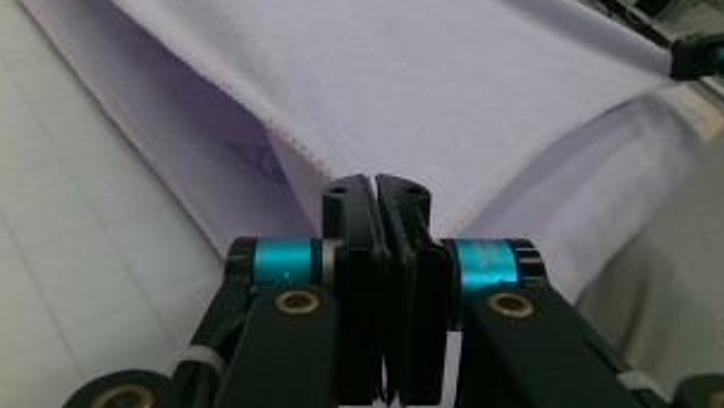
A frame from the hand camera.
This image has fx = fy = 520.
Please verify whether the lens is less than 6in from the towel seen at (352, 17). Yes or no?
No
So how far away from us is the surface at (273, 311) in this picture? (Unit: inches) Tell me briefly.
The surface at (273, 311) has a depth from the camera of 2.7in.
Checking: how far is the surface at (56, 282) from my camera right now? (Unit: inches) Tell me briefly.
Looking through the camera, the surface at (56, 282) is about 4.6in away.
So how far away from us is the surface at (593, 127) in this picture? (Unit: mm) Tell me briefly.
The camera sees the surface at (593, 127) at a depth of 303mm.
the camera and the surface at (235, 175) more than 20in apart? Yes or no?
No
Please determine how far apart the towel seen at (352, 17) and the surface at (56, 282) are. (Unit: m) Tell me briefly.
The distance from the towel seen at (352, 17) to the surface at (56, 282) is 0.194m.
